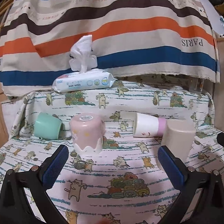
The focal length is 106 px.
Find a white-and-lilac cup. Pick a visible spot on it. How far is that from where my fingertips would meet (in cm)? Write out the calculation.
Where the fingertips would meet: at (112, 142), depth ~ 13.1 cm
White-and-lilac cup: at (149, 127), depth ~ 30.5 cm
Forward = object depth - fingertip depth = 30.5 - 13.1 = 17.4 cm
Right of the fingertips ~ 11.1 cm
Down from the fingertips ~ 0.2 cm
Distance = sqrt(forward**2 + right**2 + down**2) = sqrt(17.4**2 + 11.1**2 + 0.2**2) = 20.6 cm
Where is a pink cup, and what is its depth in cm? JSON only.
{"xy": [87, 132], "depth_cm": 23.2}
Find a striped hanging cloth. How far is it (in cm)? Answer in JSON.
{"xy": [113, 38], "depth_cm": 33.4}
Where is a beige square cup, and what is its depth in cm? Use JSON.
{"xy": [177, 139], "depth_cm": 16.6}
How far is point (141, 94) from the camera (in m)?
0.360
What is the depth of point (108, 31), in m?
0.318
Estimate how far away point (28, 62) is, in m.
0.270
